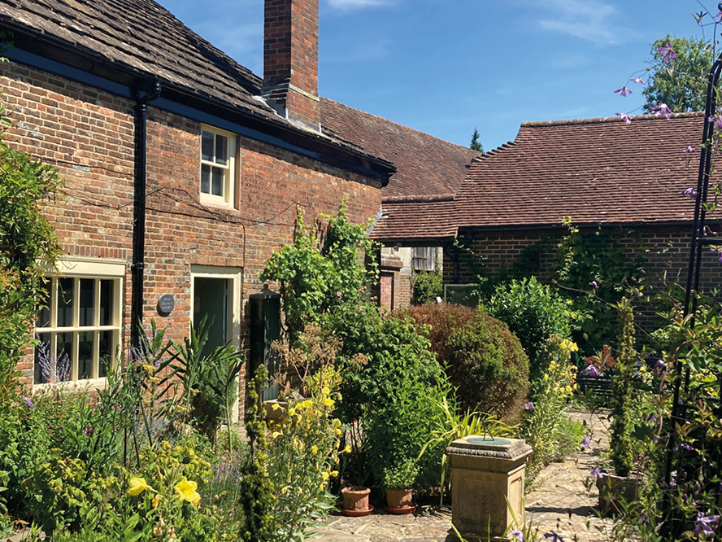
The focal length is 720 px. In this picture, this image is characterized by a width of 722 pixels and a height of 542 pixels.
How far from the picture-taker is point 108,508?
14.2 ft

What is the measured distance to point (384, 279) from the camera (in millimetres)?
15204

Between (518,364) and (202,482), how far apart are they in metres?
6.06

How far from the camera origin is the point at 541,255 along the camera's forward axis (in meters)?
15.9

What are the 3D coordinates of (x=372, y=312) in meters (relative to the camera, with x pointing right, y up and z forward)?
(0.14, -0.50, 8.77)

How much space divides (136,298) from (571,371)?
25.7 ft

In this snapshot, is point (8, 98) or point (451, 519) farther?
point (8, 98)

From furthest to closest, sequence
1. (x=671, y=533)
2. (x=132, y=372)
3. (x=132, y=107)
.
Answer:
(x=132, y=107)
(x=132, y=372)
(x=671, y=533)

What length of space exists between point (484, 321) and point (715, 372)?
5.94m

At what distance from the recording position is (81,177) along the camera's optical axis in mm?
8528

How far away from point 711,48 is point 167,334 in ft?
25.4

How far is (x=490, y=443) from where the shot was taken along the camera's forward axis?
19.0 feet

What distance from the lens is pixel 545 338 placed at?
1236 centimetres

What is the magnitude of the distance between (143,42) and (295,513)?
7964mm

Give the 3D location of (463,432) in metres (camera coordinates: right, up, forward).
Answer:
(1.05, -1.65, 7.32)

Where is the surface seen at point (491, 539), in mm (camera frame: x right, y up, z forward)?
(1019, -2092, 5591)

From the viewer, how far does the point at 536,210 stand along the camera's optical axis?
1635 centimetres

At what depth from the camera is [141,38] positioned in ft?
34.9

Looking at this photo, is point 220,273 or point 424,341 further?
point 220,273

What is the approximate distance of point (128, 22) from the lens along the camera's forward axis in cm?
1090

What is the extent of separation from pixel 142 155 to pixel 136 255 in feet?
4.32

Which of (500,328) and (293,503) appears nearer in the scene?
(293,503)

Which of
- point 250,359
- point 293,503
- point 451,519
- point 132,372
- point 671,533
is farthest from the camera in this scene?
point 250,359
